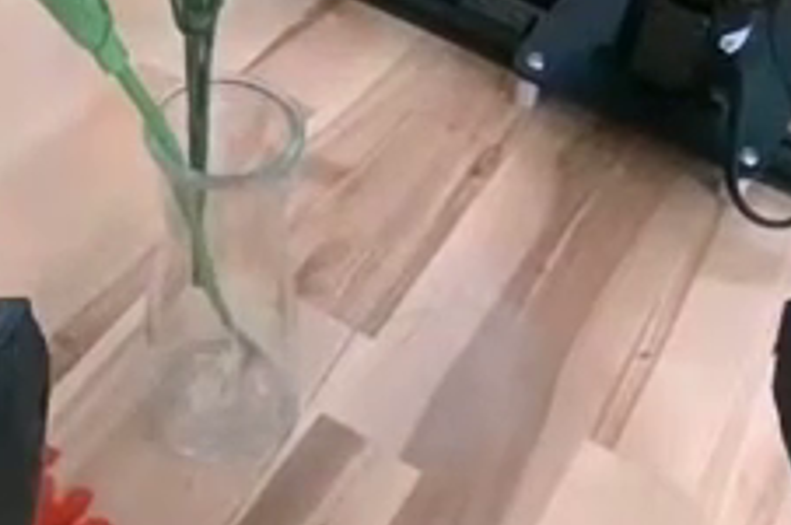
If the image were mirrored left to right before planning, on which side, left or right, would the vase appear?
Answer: right
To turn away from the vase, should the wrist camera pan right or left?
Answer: right
